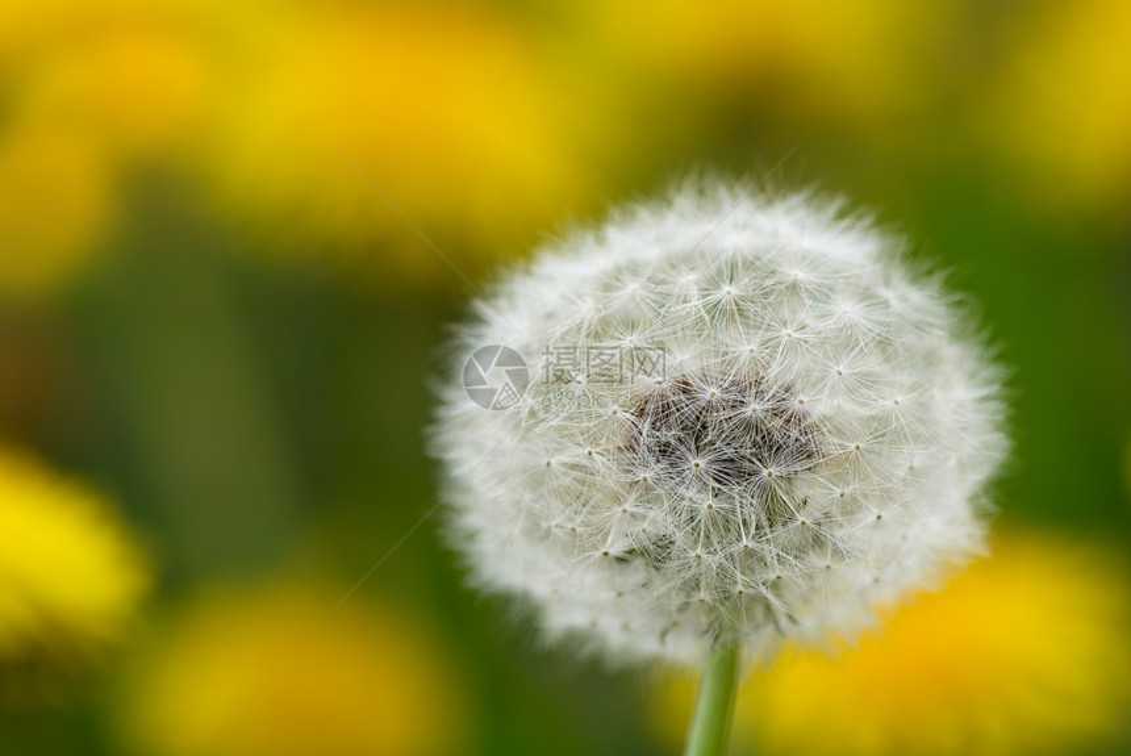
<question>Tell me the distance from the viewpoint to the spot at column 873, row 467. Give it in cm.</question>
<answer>Approx. 13.4 cm.</answer>
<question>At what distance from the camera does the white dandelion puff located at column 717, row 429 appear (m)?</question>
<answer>Approx. 0.131 m.</answer>
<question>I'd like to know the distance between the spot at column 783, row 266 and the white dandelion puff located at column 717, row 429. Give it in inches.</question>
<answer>Approx. 0.7 in.</answer>
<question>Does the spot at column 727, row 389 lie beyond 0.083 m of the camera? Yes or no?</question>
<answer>Yes.</answer>
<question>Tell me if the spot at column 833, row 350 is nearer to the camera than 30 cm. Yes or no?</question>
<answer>Yes.</answer>
